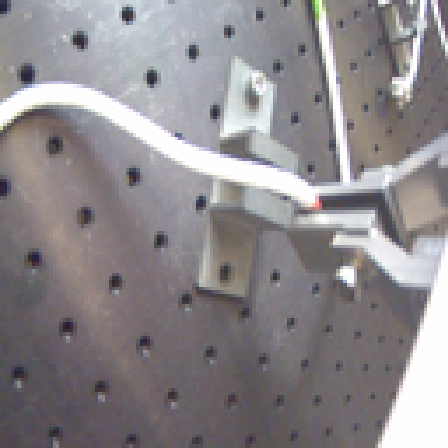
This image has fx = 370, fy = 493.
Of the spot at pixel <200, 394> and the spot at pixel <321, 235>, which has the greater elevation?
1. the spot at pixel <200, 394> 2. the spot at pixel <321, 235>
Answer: 2.
